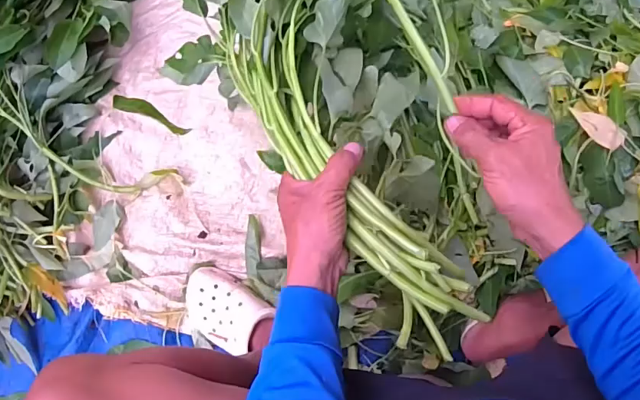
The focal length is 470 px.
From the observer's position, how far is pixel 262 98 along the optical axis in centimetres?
52.2

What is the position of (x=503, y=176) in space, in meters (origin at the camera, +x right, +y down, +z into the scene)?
(0.145, -0.021, 0.358)

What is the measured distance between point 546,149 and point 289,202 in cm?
25.5

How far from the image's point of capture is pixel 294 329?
0.418 meters

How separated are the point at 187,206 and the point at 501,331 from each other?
544 millimetres

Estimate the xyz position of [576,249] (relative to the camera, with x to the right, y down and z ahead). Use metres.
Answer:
(0.206, 0.038, 0.341)

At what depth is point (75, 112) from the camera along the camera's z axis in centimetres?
77.8

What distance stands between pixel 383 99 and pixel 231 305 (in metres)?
0.385

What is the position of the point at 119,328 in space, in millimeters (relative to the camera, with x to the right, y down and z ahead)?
(-353, 208, 744)

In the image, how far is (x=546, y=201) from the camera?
0.341m

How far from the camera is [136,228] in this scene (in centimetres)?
77.1

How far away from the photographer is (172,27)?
0.872m

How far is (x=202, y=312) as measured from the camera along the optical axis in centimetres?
73.2

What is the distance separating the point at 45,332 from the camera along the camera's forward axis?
755 millimetres

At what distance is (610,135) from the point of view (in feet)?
1.916

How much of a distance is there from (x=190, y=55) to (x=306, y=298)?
39.5 cm
